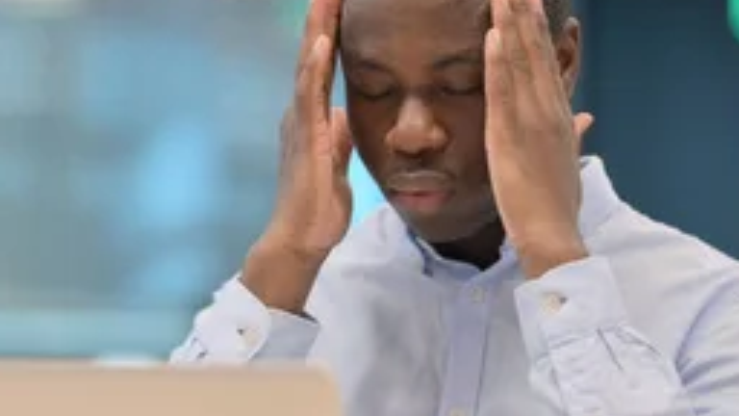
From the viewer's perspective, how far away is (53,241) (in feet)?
27.2

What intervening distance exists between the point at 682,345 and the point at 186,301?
6.18 metres

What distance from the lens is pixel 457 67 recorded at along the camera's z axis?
2.25 metres

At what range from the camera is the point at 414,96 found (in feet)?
7.40

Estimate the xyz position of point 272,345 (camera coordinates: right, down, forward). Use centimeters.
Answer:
(-8, 11, 232)

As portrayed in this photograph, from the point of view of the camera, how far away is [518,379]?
7.64 feet

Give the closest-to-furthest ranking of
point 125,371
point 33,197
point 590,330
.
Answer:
point 125,371
point 590,330
point 33,197

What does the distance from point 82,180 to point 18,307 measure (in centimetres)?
41

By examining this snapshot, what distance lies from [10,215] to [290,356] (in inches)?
237

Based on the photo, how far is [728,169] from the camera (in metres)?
11.0

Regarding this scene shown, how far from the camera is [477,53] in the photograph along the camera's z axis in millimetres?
2248

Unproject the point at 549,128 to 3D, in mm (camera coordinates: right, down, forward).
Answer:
(136, -60, 2213)

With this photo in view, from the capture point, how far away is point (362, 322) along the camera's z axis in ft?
7.91

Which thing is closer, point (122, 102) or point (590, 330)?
point (590, 330)

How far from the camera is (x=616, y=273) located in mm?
2322

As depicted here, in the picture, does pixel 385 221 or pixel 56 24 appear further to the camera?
pixel 56 24

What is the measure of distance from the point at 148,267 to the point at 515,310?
20.0 feet

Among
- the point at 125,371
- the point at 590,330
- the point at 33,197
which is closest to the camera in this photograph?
the point at 125,371

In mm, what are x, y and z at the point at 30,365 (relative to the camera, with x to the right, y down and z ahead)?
(-204, 95, 1746)

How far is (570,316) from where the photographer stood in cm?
215

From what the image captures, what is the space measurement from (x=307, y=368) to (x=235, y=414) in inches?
2.6

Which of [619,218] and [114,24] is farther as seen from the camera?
[114,24]

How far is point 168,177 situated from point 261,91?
1.21 ft
